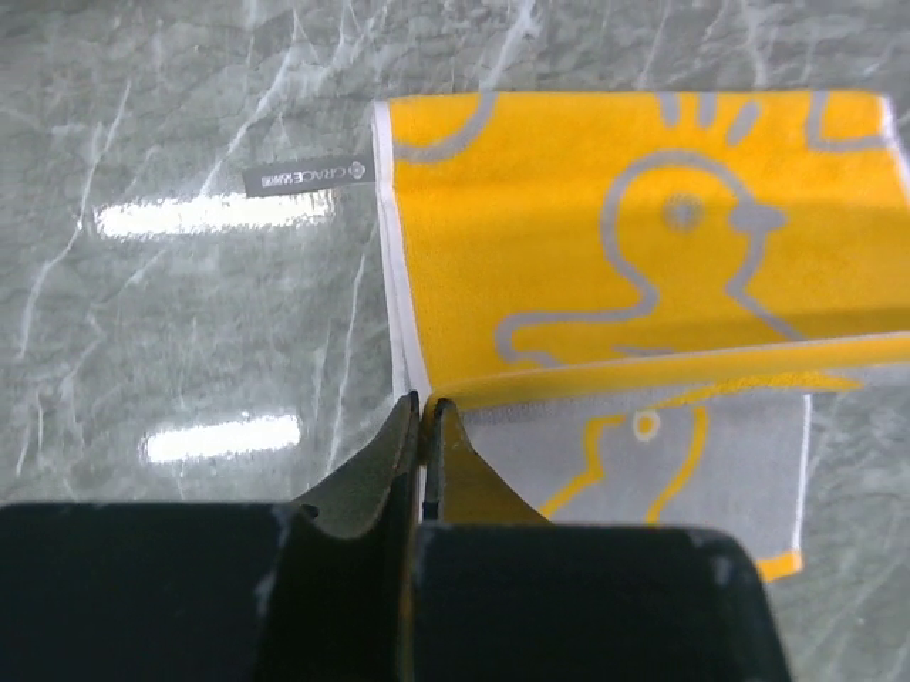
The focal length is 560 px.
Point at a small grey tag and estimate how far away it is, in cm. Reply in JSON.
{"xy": [314, 174], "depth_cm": 25.6}
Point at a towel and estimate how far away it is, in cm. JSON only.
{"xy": [703, 247], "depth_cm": 27.9}
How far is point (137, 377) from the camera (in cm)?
25.9
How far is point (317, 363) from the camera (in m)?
0.272
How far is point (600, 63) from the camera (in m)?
0.269
